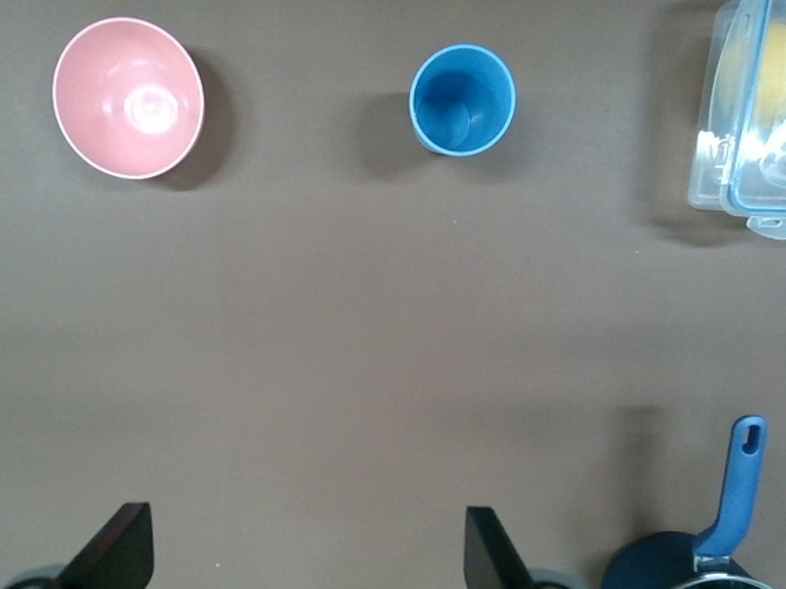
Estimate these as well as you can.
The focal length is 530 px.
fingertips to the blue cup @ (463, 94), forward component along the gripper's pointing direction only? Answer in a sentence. To be level with the blue cup @ (463, 94), the gripper must still advance 35.8 centimeters.
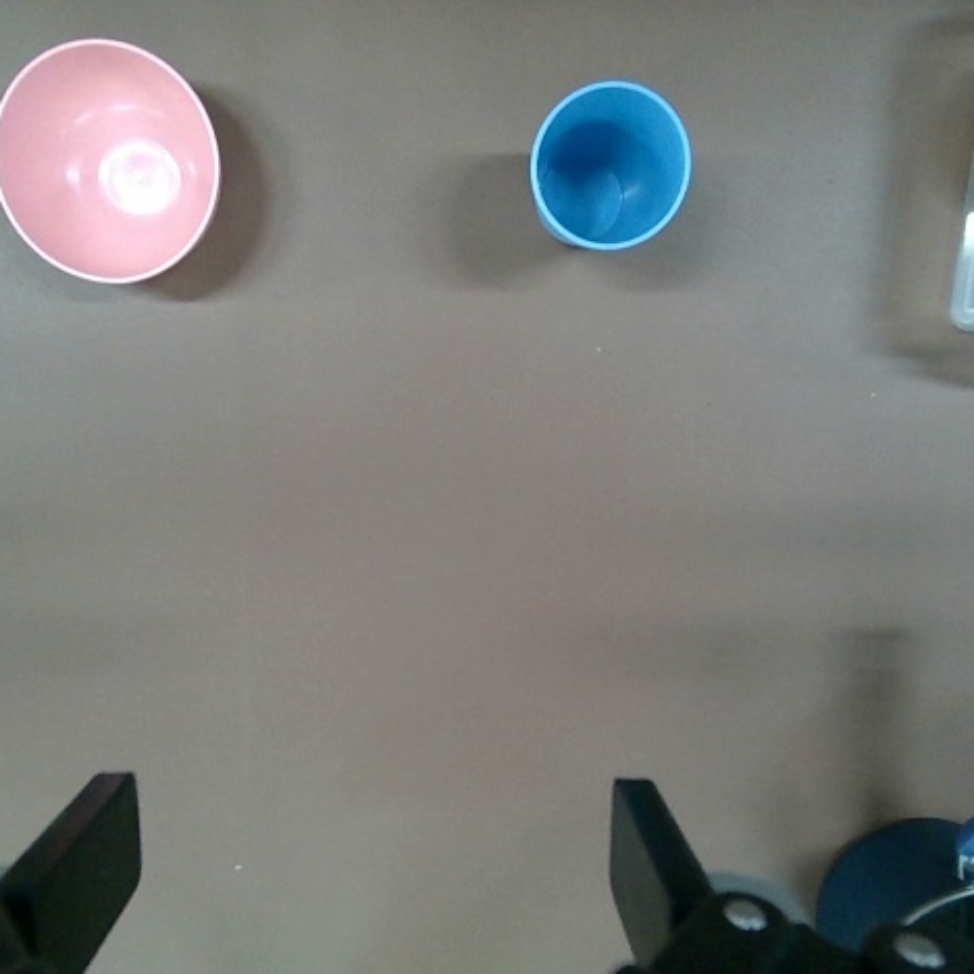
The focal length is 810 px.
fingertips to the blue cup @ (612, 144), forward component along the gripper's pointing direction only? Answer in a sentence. To be level with the blue cup @ (612, 144), the gripper must still advance 34.2 centimeters.
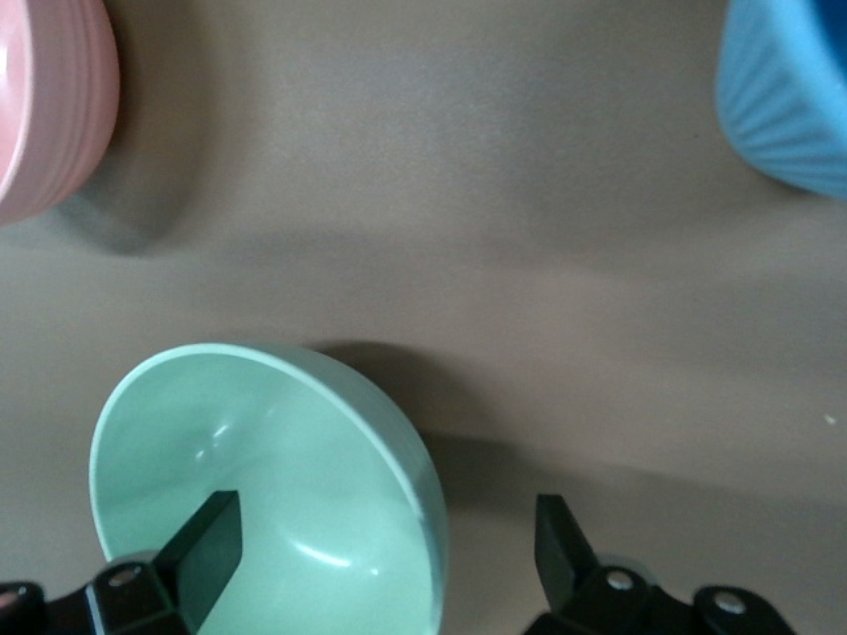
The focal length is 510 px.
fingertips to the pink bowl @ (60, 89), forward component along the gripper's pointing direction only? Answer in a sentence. To be level with the pink bowl @ (60, 89), the gripper must still advance 1.7 centimeters.
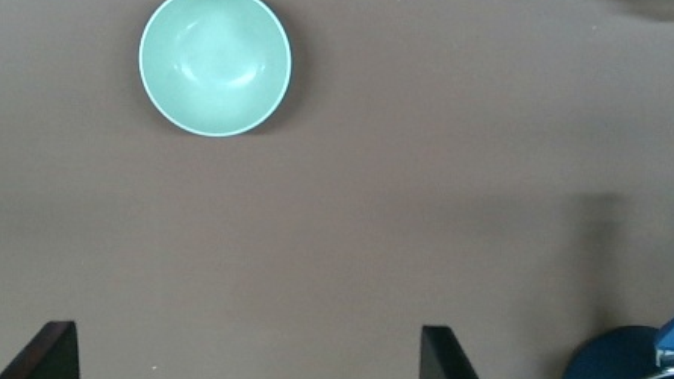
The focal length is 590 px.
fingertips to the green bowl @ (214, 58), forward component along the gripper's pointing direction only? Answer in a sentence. To be level with the green bowl @ (214, 58), the gripper must still advance 41.7 centimeters.
